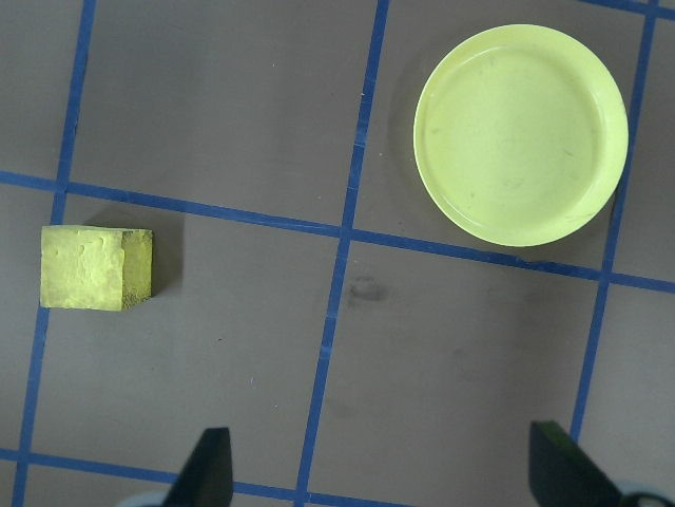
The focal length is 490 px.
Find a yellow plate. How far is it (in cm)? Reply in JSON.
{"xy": [521, 126], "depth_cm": 42.4}
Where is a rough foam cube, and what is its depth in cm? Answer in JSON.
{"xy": [97, 268], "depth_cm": 36.0}
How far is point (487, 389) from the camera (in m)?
0.439
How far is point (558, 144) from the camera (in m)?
0.426
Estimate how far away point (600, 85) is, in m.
0.415
